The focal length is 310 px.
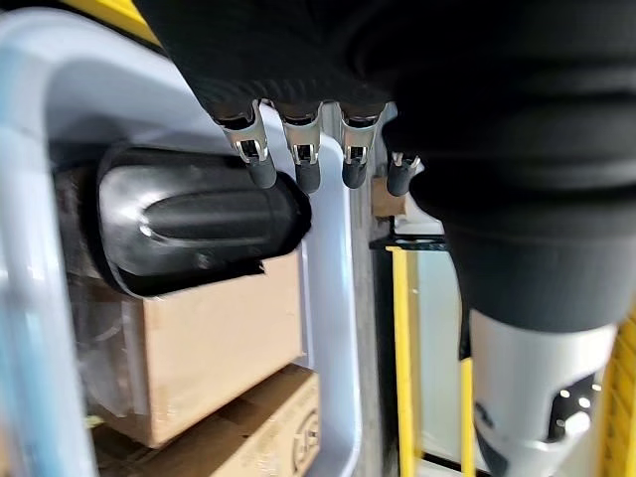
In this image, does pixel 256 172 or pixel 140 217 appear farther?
pixel 140 217

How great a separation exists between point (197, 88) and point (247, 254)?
30.2 cm

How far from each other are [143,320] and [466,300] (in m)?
0.28

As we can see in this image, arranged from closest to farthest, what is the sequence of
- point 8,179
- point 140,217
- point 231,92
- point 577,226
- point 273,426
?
point 577,226 → point 231,92 → point 8,179 → point 140,217 → point 273,426

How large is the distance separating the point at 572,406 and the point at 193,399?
33.3 centimetres

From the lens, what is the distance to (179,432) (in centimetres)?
30.7

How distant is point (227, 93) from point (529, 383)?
0.10 m

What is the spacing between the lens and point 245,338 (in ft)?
1.22

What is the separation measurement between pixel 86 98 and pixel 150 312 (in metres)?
0.17

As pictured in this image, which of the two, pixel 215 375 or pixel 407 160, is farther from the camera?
pixel 215 375

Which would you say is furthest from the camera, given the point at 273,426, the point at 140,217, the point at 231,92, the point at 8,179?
the point at 273,426

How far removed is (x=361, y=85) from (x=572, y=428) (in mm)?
90

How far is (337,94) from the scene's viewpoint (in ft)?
0.28

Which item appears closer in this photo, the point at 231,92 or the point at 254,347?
the point at 231,92

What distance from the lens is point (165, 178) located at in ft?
1.00

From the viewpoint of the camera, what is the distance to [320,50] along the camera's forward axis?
6.5 cm

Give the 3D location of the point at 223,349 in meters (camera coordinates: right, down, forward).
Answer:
(-0.112, 0.103, 0.344)

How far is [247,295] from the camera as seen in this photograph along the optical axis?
374mm

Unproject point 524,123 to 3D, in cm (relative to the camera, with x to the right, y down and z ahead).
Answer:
(2.9, -2.0, 4.6)

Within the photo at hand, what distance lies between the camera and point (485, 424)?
7.4 cm

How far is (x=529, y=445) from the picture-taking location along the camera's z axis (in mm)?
67

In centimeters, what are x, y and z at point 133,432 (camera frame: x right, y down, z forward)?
(-18.3, 16.9, 29.9)

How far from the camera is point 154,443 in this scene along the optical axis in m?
0.29
